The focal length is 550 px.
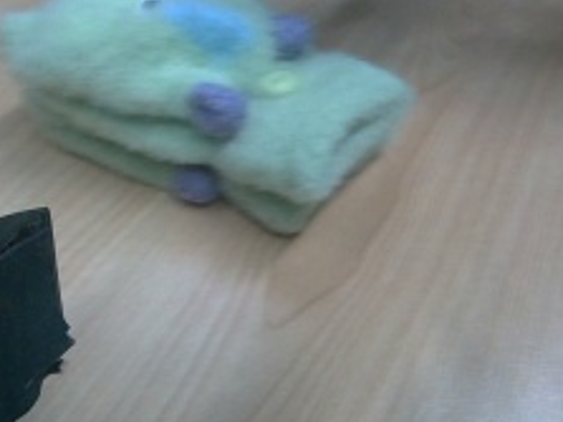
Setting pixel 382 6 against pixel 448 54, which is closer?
pixel 448 54

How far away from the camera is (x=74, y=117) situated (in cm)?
16.4

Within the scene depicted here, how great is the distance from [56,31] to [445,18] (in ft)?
0.635

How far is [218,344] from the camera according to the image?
5.47 inches

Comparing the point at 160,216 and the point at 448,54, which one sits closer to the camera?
the point at 160,216

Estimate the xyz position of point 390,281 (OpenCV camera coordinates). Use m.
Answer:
(0.031, 0.020, 0.157)

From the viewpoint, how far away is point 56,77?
153mm

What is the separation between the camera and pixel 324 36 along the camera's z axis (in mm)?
251

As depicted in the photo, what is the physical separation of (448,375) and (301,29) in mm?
110

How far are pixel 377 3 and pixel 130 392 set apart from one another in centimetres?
22.8

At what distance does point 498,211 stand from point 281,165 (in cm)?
8.0

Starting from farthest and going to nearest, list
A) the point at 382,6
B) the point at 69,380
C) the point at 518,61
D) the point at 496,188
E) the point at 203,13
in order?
the point at 382,6
the point at 518,61
the point at 496,188
the point at 203,13
the point at 69,380

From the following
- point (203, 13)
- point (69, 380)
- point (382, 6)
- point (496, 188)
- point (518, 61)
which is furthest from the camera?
point (382, 6)

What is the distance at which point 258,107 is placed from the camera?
0.155 meters

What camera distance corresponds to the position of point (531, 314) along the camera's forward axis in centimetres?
15.2

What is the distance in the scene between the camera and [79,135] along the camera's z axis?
176mm

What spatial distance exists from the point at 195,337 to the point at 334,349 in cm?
3.6

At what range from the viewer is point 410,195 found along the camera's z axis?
18.2 centimetres

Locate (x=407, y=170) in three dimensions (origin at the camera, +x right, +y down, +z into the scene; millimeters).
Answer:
(44, -14, 191)

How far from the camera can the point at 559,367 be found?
14.1 centimetres

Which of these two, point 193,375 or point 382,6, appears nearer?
point 193,375

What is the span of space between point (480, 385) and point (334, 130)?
7.5 centimetres

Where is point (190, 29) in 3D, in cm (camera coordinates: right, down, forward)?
(-2.6, -5.2, 15.7)
